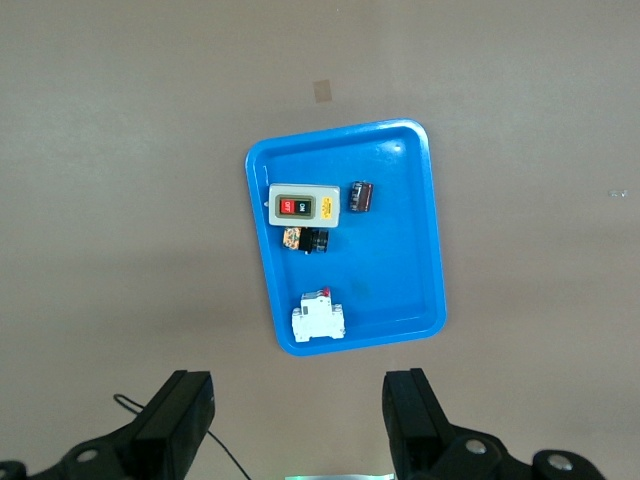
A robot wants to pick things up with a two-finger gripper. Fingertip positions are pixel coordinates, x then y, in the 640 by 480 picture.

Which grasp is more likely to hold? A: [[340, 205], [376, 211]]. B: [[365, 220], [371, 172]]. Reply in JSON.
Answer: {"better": "B", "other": "blocked"}

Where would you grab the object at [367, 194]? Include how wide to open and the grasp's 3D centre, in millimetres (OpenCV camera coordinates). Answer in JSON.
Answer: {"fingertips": [[355, 174], [367, 217]], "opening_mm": 68, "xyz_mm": [58, -72, 586]}

